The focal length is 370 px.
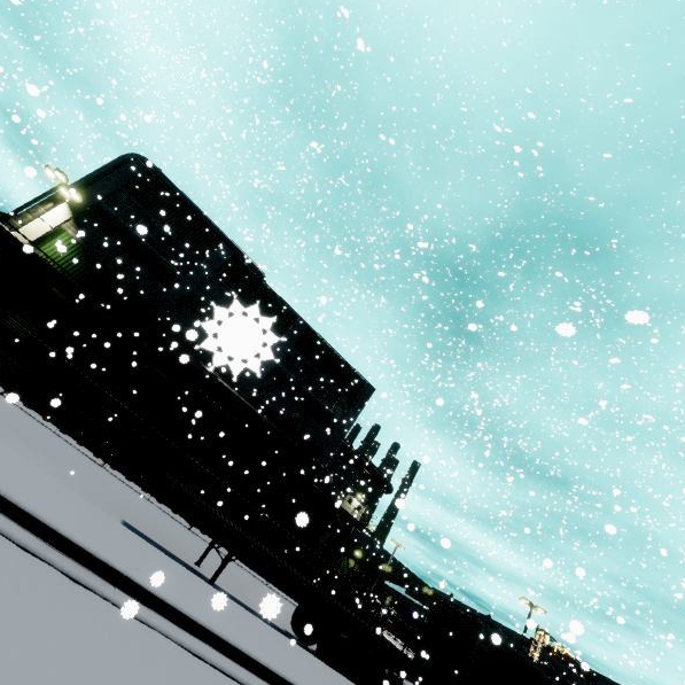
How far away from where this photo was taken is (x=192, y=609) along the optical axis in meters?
6.08

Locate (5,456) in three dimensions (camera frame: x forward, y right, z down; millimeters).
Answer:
(6671, -6143, 2054)

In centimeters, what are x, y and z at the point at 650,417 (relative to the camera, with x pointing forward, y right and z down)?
(1261, 1045, 252)

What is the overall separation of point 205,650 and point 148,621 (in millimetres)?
1098

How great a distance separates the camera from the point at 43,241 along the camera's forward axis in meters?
22.2

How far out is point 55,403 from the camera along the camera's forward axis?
5.89 m

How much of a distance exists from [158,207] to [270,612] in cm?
2867

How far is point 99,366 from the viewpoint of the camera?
59.3 feet

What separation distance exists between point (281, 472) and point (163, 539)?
987 cm

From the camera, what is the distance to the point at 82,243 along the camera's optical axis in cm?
2315

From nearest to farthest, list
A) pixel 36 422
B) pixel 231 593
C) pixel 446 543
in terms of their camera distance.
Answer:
pixel 446 543, pixel 231 593, pixel 36 422

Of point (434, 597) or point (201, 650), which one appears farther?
point (434, 597)

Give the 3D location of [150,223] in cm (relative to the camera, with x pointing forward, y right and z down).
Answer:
(2554, -1348, -841)

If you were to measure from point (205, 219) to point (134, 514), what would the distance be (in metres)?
22.4

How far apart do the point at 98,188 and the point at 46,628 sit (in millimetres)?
27472

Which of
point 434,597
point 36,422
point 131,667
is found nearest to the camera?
point 131,667

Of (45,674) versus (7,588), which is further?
(7,588)

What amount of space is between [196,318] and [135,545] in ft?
66.4

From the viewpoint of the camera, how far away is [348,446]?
150ft

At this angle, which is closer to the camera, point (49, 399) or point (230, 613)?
point (230, 613)

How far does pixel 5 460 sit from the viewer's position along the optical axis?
6.43 metres

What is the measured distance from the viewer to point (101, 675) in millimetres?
3671

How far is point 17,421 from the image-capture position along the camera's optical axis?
11.8 m
